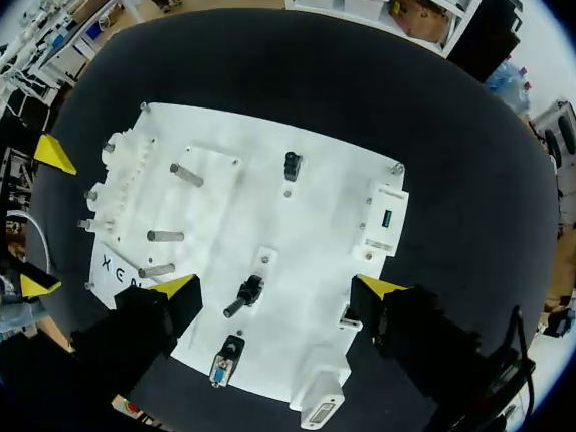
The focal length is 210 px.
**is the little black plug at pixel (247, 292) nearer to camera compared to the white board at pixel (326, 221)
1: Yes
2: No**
1

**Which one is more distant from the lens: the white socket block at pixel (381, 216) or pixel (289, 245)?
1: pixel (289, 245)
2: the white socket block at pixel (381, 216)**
1

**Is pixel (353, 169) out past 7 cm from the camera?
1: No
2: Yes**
2

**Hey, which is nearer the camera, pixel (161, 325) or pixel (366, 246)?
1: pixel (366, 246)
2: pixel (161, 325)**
2

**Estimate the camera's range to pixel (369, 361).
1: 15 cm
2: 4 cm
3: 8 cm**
1

